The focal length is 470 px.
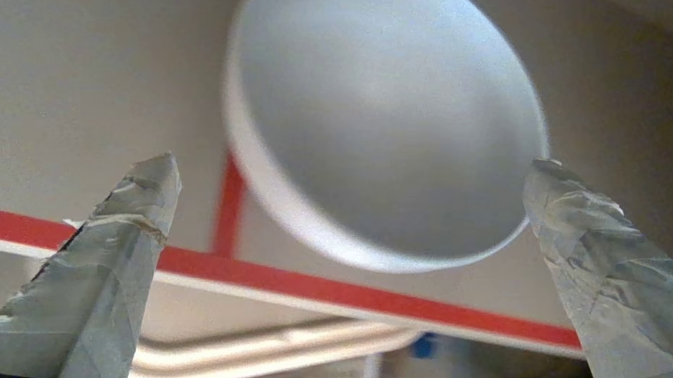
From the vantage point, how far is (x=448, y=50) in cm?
18.3

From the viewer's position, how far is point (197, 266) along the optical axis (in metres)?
0.160

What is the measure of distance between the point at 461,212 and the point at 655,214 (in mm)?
187

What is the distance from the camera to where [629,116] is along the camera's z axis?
0.291 metres

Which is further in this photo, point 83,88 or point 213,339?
point 213,339

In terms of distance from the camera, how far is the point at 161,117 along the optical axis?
0.553ft

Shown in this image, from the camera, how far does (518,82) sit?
176mm

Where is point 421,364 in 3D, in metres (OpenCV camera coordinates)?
(0.081, 0.168, 0.452)

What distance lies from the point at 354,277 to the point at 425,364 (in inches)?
12.06

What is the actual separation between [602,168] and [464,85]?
0.134 meters

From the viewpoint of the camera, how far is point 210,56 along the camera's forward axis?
0.605ft

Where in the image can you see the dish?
[385,114]

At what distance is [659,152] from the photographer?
29.5 centimetres

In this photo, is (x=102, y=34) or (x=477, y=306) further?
(x=477, y=306)

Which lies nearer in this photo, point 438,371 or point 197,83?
point 197,83

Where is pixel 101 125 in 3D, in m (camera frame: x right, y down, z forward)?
(-0.081, -0.022, 0.158)

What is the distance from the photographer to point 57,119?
0.153m

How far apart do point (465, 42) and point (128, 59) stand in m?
0.125
